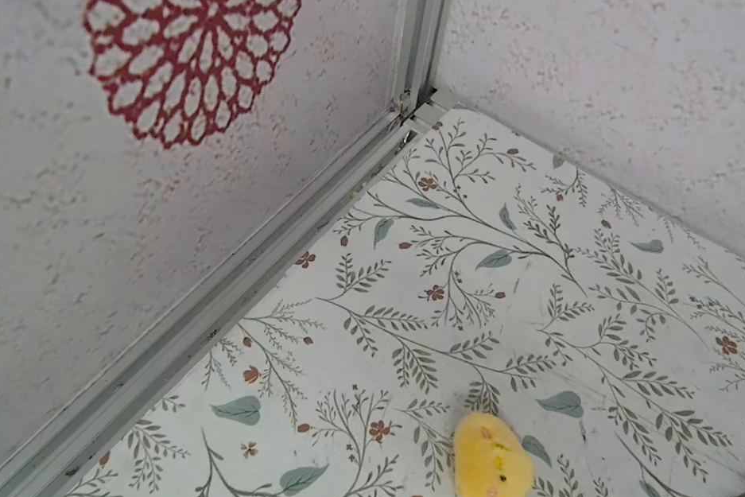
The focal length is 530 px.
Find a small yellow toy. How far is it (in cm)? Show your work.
Pixel: (494, 468)
Endpoints: (454, 471), (532, 468)
Size in the image = √((532 − 454)² + (471 − 468)²) = 78 px
Real size ≈ 4.7 cm
Depth = focal length × real size / size in the image = 530 × 4.7 / 78 = 31.9 cm
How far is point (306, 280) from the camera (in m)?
0.416
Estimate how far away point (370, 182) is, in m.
0.479
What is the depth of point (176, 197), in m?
0.390
